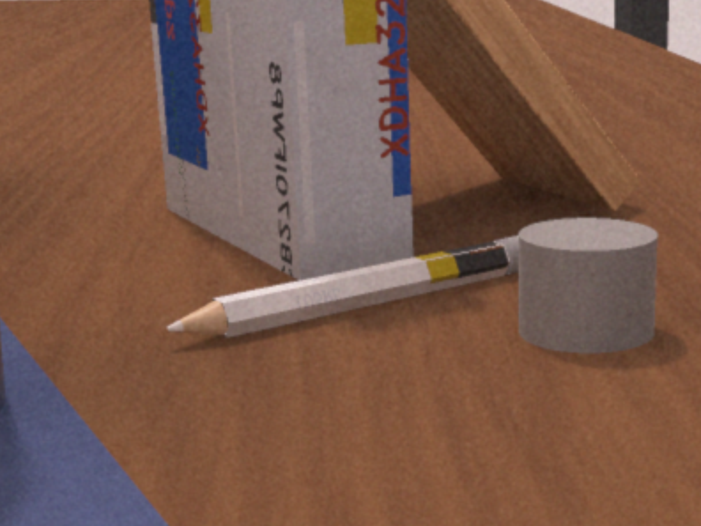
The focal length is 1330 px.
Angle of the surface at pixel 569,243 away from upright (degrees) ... 88°
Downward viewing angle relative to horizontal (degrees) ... 15°
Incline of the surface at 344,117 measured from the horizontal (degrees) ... 90°
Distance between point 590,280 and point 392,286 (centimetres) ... 6.0 cm
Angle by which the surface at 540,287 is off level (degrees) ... 90°
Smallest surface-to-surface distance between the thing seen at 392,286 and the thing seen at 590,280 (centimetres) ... 3.0 cm
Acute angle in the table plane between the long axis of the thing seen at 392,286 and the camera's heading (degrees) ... 58°
